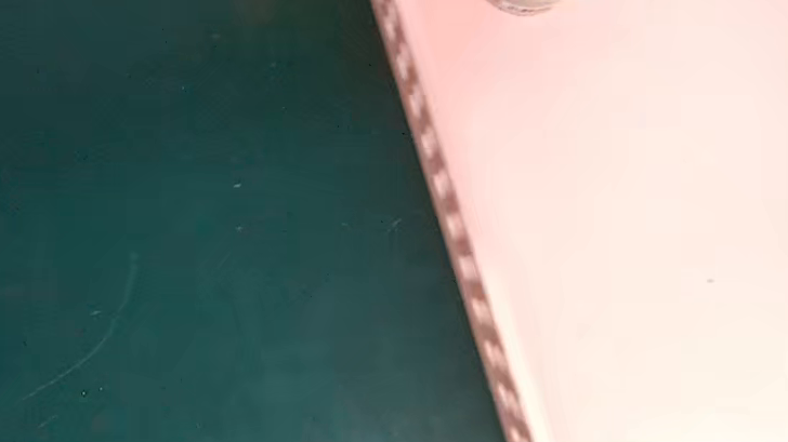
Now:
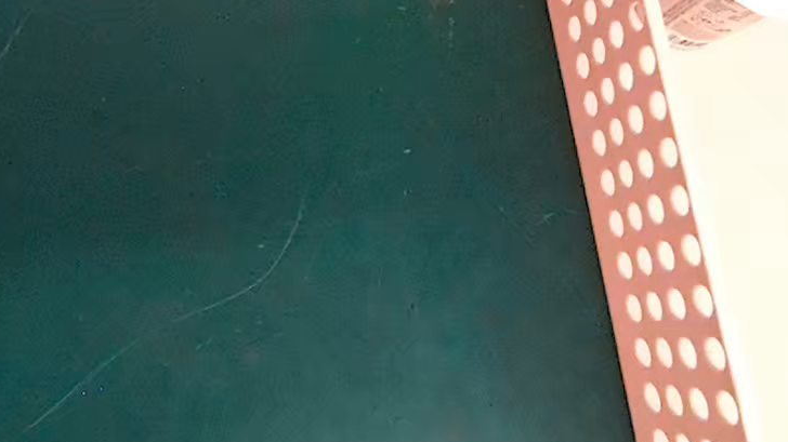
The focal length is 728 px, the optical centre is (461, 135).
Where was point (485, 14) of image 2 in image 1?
[306, 22]
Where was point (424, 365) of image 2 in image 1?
[279, 398]
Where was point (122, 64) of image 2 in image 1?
out of view
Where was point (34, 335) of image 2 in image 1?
out of view
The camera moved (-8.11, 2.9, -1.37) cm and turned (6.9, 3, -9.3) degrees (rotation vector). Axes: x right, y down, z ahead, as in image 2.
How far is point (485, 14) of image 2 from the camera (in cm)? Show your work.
Same point in image 1: (306, 22)
Lens distortion: small, but non-square pixels can throw off triangulation
Depth by eye ~ 30.1 cm
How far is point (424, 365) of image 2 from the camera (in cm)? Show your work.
Same point in image 1: (279, 398)
Lens distortion: small, but non-square pixels can throw off triangulation
Depth by eye ~ 25.9 cm
